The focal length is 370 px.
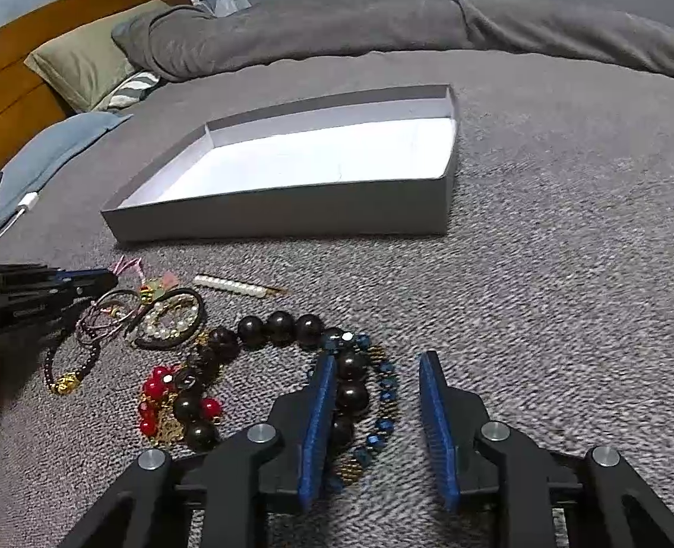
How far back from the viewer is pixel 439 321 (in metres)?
0.155

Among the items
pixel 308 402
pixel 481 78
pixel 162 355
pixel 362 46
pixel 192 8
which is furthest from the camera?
pixel 192 8

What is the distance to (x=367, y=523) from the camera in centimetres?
9.9

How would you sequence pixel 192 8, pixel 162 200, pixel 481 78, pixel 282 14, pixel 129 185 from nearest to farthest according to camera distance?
pixel 129 185, pixel 162 200, pixel 481 78, pixel 282 14, pixel 192 8

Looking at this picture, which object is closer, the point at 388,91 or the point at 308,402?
the point at 308,402

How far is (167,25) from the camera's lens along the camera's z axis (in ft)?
3.038

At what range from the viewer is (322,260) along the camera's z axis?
20.7cm

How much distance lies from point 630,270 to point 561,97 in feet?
1.013

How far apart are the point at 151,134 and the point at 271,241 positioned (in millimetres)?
508

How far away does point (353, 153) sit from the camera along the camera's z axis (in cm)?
30.6

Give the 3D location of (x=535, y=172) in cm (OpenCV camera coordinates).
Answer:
(14.1, -7.4, 22.8)

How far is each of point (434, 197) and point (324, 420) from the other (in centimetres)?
13.4

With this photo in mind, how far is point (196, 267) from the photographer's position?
23.4cm

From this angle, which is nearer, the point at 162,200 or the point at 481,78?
the point at 162,200

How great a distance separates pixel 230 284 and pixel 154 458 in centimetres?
14.4

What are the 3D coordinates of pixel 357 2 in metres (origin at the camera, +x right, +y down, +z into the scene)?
(0.033, -0.677, 0.730)

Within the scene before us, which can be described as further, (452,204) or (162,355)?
(452,204)

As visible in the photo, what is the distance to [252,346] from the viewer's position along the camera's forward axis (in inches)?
6.68

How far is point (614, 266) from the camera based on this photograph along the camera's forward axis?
14.8 centimetres

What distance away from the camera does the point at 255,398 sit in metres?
0.147

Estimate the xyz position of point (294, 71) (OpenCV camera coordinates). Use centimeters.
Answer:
(-9.1, -39.7, 64.1)

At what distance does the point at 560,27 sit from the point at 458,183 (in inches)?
22.20

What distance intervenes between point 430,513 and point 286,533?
49mm
